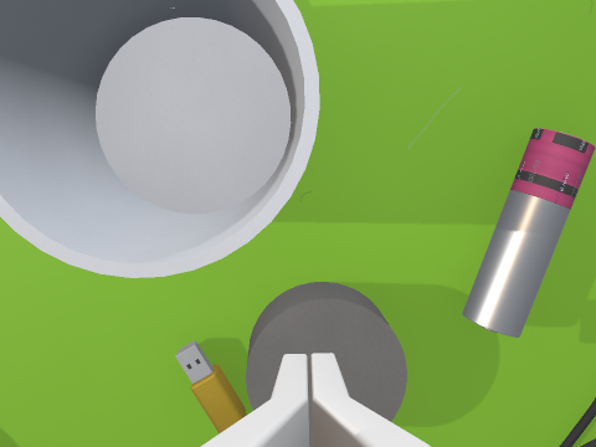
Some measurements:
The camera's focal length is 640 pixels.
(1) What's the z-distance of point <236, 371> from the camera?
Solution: Roughly 23.7cm
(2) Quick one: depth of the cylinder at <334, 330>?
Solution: Roughly 21.0cm
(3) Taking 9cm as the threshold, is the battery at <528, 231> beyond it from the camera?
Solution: Yes
